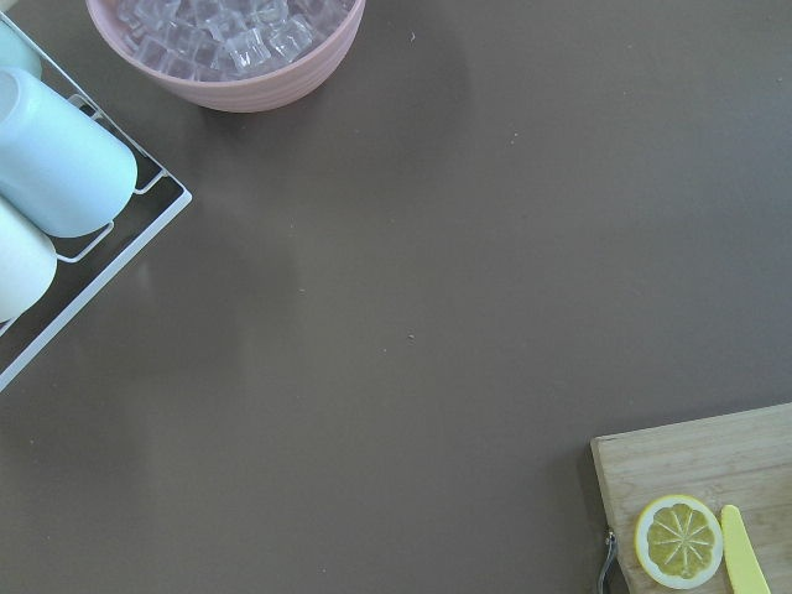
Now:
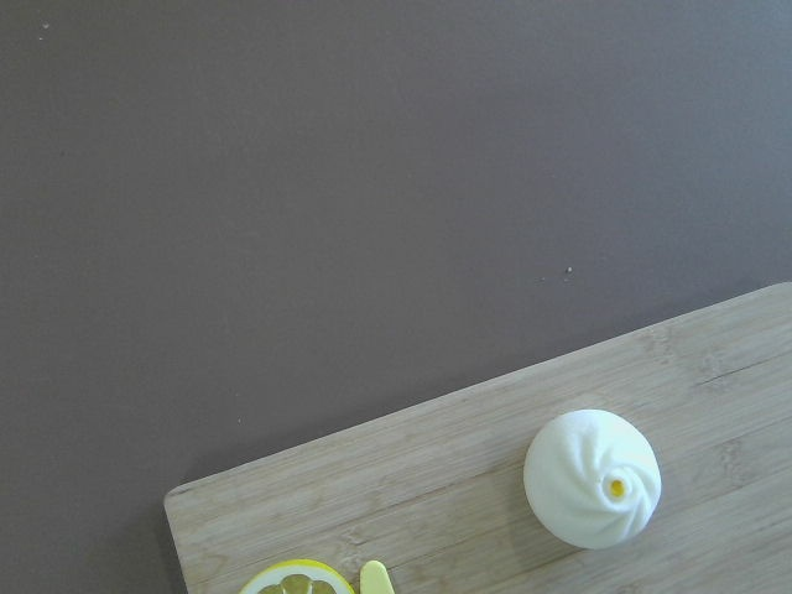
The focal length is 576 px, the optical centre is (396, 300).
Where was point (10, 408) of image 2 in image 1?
[491, 371]
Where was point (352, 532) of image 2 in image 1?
[716, 484]
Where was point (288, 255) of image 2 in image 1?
[669, 297]
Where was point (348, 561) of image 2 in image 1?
[713, 502]
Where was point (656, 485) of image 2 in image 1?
out of view
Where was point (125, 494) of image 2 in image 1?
[560, 436]
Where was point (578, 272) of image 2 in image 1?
out of view
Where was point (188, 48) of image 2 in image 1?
[608, 154]
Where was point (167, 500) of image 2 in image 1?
[600, 443]
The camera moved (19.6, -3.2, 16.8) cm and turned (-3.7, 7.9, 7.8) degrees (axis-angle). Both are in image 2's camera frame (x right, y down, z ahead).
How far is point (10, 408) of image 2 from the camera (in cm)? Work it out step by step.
In image 1: (491, 371)
Lens distortion: small
With the camera's turn undone = (491, 371) rotated by (3.7, -7.9, -7.8) degrees = (417, 325)
Parallax in x = 417 − 10 = 407 px
Pixels from centre = 417 − 396 = 21 px
Depth = (focal length × move right − pixels from centre × move ahead) / parallax = (576 × 19.6 − 21 × 16.8) / 407 = (11289.6 − 352.8) / 407 = 10936.8 / 407 = 26.9 cm
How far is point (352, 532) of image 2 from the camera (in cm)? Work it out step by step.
In image 1: (716, 484)
Lens distortion: small
With the camera's turn undone = (716, 484) rotated by (3.7, -7.9, -7.8) degrees = (632, 397)
Parallax in x = 632 − 352 = 280 px
Pixels from centre = 632 − 396 = 236 px
Depth = (focal length × move right − pixels from centre × move ahead) / parallax = (576 × 19.6 − 236 × 16.8) / 280 = (11289.6 − 3964.8) / 280 = 7324.8 / 280 = 26.2 cm
